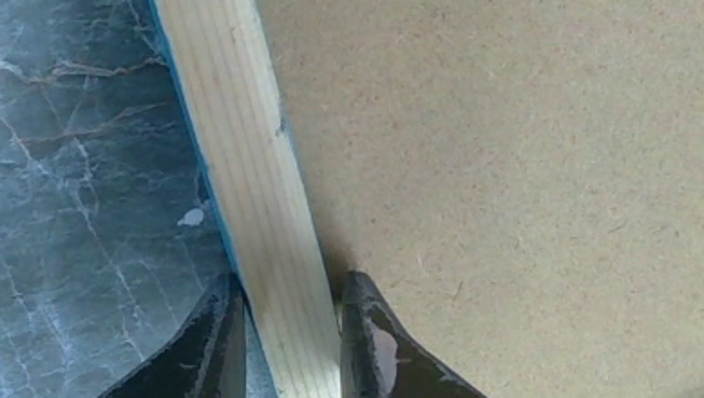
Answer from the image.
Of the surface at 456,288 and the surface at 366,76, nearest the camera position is the surface at 366,76.
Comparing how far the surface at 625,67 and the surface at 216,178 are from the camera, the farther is the surface at 625,67.
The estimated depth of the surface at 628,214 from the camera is 169 mm.
